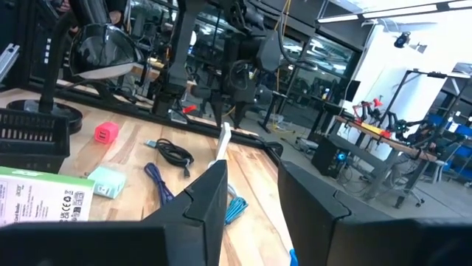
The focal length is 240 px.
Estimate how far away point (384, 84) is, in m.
4.009
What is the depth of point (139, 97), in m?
0.810
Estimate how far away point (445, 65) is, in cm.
356.2
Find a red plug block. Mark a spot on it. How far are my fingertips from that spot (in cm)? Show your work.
Where the fingertips would meet: pixel (258, 171), depth ~ 10.9 cm
Red plug block: pixel (107, 130), depth ~ 48.9 cm
Ahead = object depth - fingertip depth = 48.9 - 10.9 = 38.0 cm
Right of the fingertips ~ -27.1 cm
Down from the fingertips ~ -1.9 cm
Straight-line distance = sqrt(ahead**2 + right**2 + down**2) = sqrt(38.0**2 + (-27.1)**2 + (-1.9)**2) = 46.7 cm
